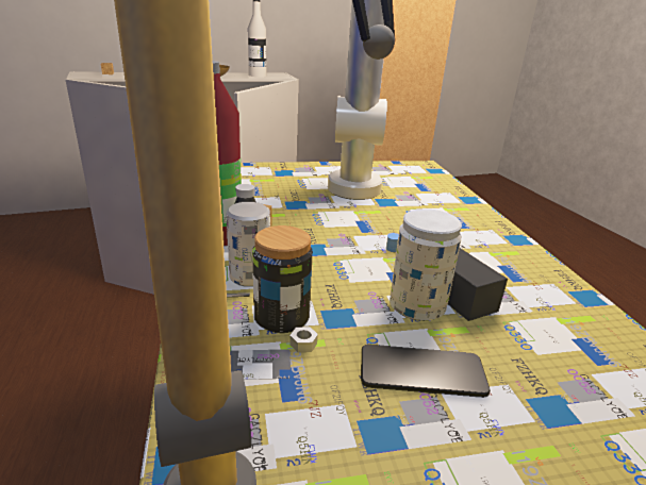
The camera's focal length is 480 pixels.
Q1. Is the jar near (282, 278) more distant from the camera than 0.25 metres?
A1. yes

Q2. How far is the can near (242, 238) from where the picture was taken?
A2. 0.718 metres

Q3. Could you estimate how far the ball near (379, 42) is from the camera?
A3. 0.582 metres

